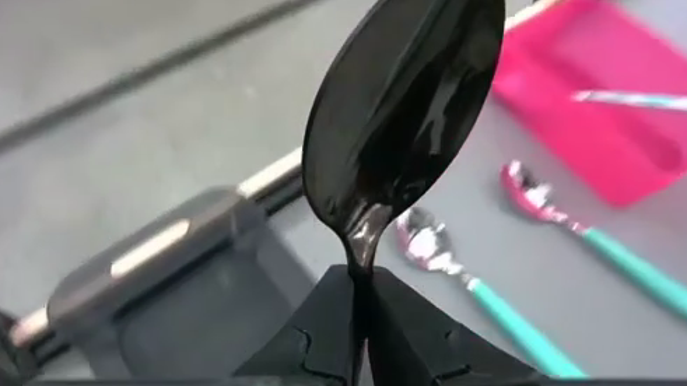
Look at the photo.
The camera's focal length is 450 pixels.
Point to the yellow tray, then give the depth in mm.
I can't see the yellow tray here.
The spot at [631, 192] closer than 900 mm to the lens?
Yes
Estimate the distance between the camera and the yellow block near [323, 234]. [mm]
I can't see the yellow block here.
